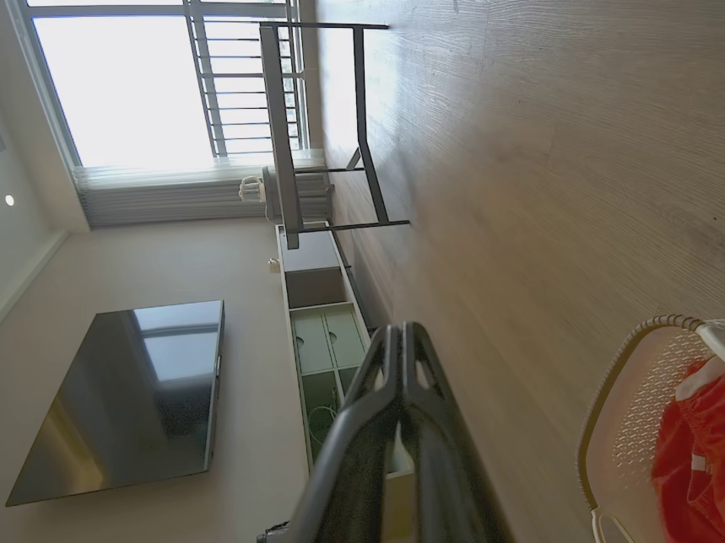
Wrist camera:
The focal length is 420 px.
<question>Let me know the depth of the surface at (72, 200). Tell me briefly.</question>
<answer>The surface at (72, 200) appears at a camera distance of 336.0 centimeters.</answer>
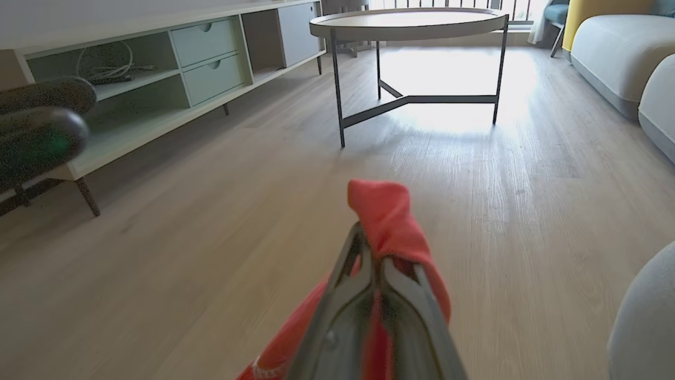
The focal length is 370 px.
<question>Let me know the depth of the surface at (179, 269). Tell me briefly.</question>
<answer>The surface at (179, 269) appears at a camera distance of 96.7 centimeters.</answer>
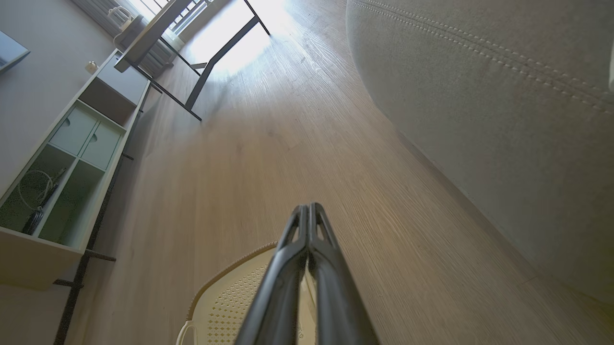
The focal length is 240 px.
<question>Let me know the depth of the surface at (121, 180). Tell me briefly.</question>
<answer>The surface at (121, 180) appears at a camera distance of 170.9 centimeters.</answer>
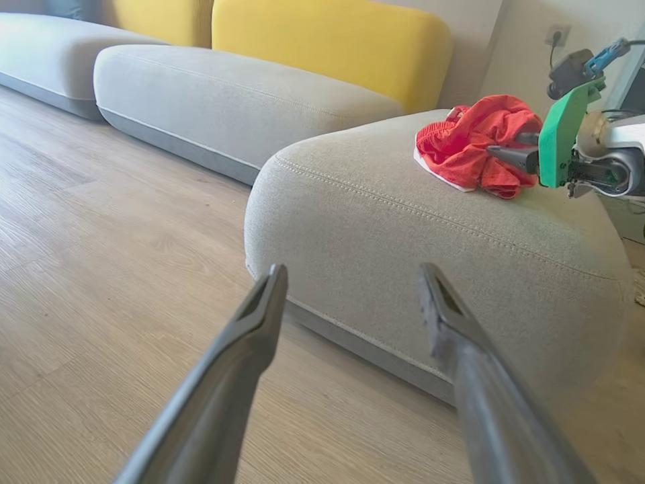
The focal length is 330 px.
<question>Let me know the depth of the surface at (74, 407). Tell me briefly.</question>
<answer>The surface at (74, 407) appears at a camera distance of 50.1 centimeters.</answer>
